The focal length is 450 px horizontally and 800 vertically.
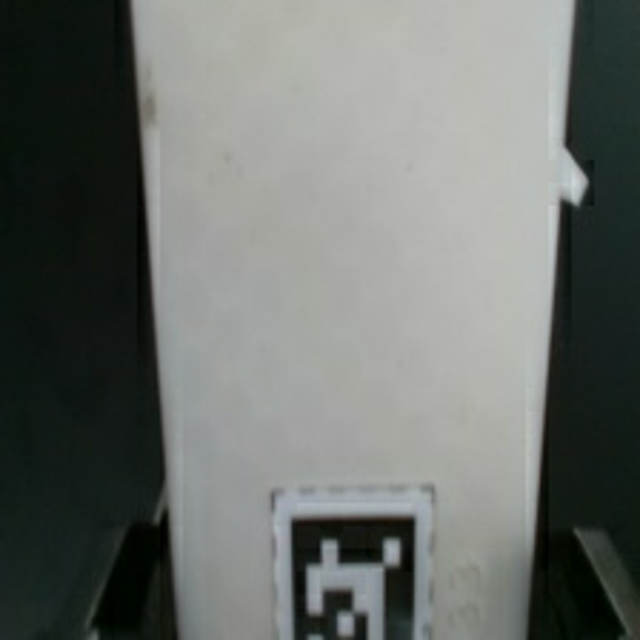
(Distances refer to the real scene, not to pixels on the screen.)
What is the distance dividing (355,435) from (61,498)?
0.778 ft

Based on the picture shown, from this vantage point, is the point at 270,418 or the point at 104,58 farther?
the point at 104,58

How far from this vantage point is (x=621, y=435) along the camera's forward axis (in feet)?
0.86

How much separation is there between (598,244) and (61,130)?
0.906ft

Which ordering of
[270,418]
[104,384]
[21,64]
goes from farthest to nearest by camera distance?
1. [104,384]
2. [21,64]
3. [270,418]

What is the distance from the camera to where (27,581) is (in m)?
0.25

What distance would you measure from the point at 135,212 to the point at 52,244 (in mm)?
42

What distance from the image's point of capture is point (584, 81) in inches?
9.00

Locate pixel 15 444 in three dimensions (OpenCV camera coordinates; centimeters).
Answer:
(-16.5, 3.9, 24.1)

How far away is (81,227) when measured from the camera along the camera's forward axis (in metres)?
0.22

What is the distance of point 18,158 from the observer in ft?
0.71

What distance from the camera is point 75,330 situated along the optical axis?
0.763 feet

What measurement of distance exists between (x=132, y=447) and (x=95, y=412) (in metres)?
0.02

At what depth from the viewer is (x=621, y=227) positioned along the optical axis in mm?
243

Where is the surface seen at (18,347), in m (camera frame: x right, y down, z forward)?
(-0.157, 0.009, 0.232)

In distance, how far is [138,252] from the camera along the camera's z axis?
228 millimetres

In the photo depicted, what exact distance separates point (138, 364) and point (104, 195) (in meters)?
0.05

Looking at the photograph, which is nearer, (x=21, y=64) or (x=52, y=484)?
(x=21, y=64)

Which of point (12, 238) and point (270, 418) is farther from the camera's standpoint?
point (12, 238)

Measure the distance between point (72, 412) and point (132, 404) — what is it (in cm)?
3.1

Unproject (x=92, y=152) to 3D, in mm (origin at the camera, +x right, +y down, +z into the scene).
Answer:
(-112, -44, 219)

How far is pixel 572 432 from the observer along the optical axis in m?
0.26

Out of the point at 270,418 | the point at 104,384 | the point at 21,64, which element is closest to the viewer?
the point at 270,418
